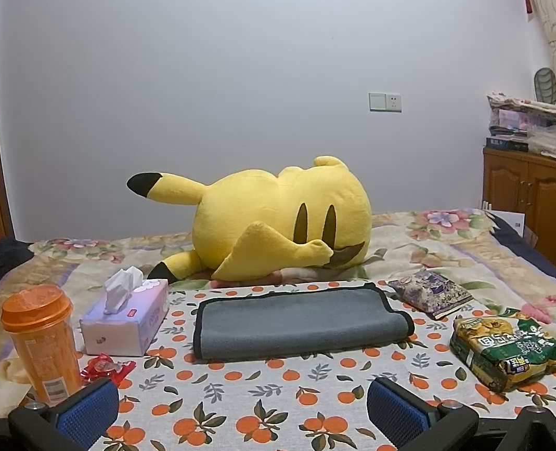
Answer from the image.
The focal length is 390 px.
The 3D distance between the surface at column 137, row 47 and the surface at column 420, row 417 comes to 6.5 ft.
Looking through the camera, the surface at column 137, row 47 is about 5.5 ft away.
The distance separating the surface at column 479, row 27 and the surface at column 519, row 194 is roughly 3.3 ft.
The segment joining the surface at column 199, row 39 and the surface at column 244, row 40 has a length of 0.7 ft.
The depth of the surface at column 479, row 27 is 5.9 ft.
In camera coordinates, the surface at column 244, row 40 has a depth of 5.7 ft.
